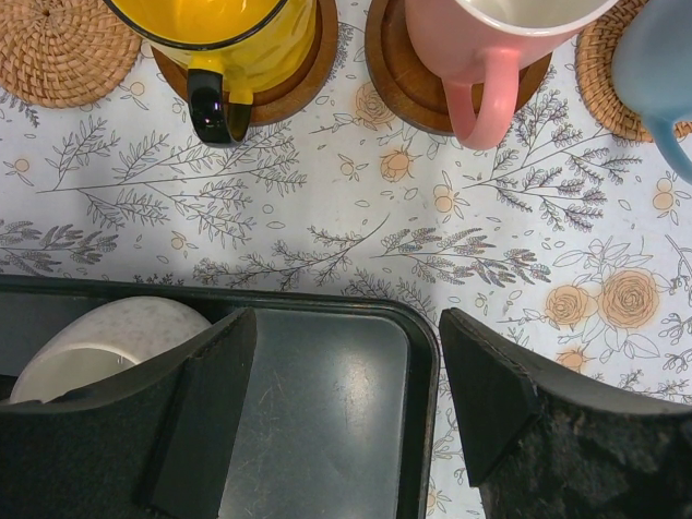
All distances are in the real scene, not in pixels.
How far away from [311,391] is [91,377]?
0.422 feet

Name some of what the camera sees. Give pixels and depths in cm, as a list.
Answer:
- yellow mug [215, 26]: 24.3 cm

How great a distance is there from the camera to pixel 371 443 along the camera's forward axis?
0.932ft

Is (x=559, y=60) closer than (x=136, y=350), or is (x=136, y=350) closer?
(x=136, y=350)

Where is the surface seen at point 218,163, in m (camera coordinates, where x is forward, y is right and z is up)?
(0.266, -0.079, 0.060)

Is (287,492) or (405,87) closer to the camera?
(405,87)

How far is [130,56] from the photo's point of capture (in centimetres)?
25.4

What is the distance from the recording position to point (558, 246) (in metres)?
0.27

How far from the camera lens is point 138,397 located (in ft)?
0.24

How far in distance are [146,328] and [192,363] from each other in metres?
0.14

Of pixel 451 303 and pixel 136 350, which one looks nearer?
pixel 136 350

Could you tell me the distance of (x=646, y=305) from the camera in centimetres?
27.3

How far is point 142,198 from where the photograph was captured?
0.881ft

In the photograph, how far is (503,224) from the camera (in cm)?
26.8

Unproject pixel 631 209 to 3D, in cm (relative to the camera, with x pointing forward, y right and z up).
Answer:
(26.6, 18.0, 3.1)

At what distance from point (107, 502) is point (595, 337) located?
29.1 cm

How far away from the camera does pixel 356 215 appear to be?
0.27 metres

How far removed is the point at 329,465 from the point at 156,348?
0.494 ft
